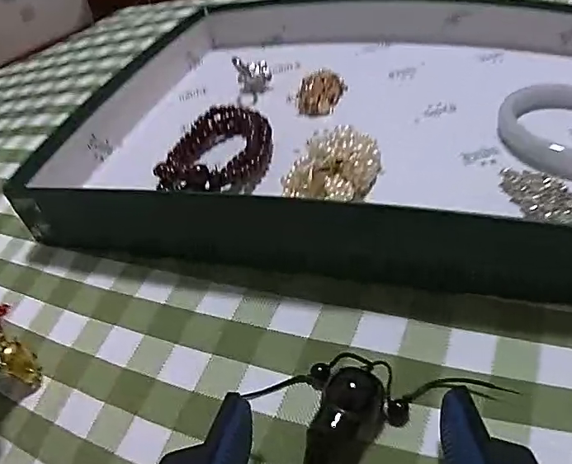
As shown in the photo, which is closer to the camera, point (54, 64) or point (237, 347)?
point (237, 347)

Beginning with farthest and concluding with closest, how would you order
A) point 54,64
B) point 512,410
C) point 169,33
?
point 54,64, point 169,33, point 512,410

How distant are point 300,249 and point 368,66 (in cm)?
16.5

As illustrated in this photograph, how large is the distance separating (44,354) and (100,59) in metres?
0.321

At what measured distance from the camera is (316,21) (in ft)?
1.046

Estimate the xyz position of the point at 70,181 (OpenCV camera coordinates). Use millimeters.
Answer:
(-111, -27, 243)

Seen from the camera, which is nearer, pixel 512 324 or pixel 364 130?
pixel 512 324

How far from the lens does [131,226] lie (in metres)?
0.187

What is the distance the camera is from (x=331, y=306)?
0.165 m

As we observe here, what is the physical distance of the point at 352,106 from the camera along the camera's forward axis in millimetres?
255

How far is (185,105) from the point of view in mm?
295

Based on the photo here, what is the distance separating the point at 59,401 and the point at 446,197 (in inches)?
6.42

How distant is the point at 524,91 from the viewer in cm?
22.5

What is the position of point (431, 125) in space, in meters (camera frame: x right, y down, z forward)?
(0.068, -0.051, 0.230)

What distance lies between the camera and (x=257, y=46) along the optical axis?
0.344 m

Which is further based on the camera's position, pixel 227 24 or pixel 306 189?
pixel 227 24

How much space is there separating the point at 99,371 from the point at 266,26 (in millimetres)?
260

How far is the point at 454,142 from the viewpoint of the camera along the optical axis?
217 millimetres

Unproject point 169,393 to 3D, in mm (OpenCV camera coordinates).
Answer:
(-38, 50, 152)

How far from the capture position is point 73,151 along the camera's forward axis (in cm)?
24.3

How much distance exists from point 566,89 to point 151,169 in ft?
0.706

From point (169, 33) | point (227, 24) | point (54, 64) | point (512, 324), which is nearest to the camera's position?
point (512, 324)

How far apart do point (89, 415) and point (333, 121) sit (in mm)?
174
